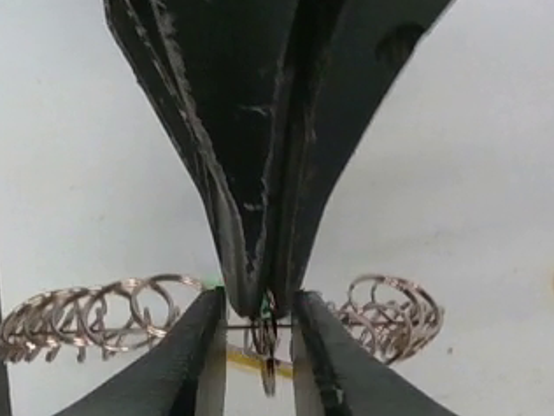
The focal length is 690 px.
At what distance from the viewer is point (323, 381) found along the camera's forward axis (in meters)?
0.11

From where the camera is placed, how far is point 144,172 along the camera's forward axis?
15.40 inches

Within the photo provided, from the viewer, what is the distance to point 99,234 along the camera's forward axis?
1.242 feet

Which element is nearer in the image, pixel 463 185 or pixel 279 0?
pixel 279 0

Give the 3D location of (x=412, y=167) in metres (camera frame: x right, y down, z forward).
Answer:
(0.084, -0.025, 0.428)

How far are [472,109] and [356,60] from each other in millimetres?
361

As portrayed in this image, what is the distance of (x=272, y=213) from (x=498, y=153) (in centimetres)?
34.3

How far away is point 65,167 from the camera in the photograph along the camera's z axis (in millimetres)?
383

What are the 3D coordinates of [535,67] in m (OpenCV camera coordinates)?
(0.173, -0.094, 0.463)

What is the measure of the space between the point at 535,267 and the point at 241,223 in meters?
0.34

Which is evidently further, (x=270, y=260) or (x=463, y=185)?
(x=463, y=185)

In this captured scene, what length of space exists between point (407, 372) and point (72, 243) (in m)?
0.20

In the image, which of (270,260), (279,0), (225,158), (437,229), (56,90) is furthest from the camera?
(437,229)

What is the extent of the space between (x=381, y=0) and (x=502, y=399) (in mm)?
364

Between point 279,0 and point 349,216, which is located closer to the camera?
point 279,0

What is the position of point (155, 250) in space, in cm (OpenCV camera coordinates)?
(-6.8, 2.4, 38.3)

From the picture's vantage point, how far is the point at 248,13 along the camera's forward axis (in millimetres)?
91

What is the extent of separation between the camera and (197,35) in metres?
0.09

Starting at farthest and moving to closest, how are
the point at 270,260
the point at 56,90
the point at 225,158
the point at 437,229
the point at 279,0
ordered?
the point at 437,229 → the point at 56,90 → the point at 270,260 → the point at 225,158 → the point at 279,0

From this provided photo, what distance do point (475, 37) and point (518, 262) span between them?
150mm

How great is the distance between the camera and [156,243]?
384 millimetres

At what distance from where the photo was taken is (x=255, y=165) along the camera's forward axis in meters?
0.12

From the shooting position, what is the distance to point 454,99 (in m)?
0.45
